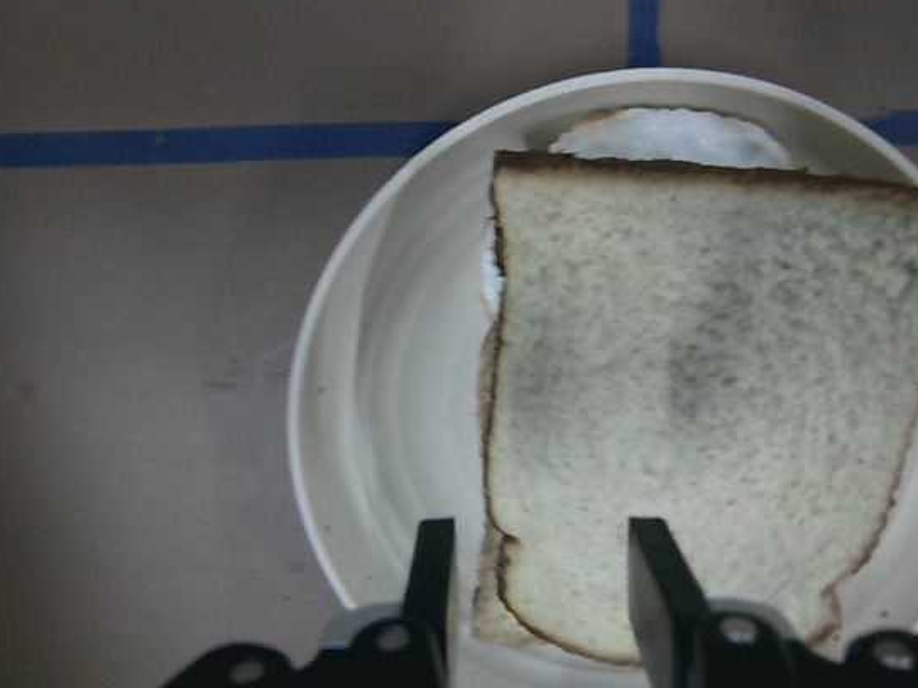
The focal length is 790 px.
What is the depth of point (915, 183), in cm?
20.3
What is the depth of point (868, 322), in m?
0.187
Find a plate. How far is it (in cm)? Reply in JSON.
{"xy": [384, 421], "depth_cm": 23.2}
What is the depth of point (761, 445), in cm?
19.6
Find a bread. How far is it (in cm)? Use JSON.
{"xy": [714, 333], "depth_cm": 18.9}
